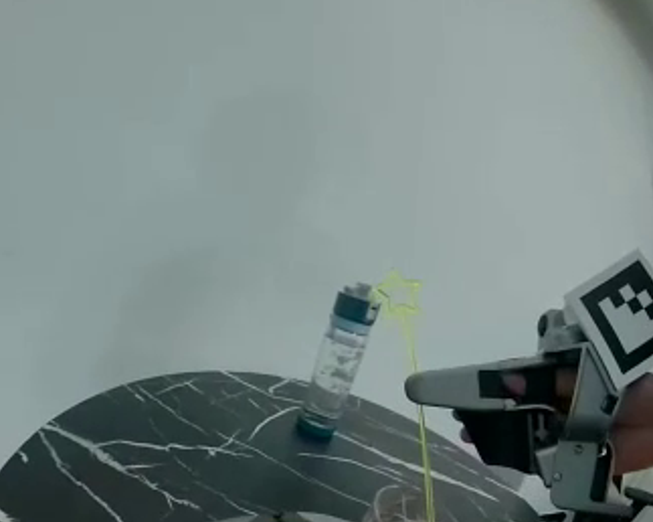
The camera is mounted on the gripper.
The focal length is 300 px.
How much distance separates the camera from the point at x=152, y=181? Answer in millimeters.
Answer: 653mm or so.
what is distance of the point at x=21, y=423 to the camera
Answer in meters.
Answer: It's 0.498m away.
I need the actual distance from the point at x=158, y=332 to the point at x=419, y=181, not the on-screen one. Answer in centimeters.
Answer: Roughly 79.0cm.
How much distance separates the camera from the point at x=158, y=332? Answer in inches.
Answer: 25.9in from the camera.
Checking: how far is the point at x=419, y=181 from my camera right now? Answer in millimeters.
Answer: Around 868mm.
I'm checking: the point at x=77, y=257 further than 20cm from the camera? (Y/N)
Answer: Y
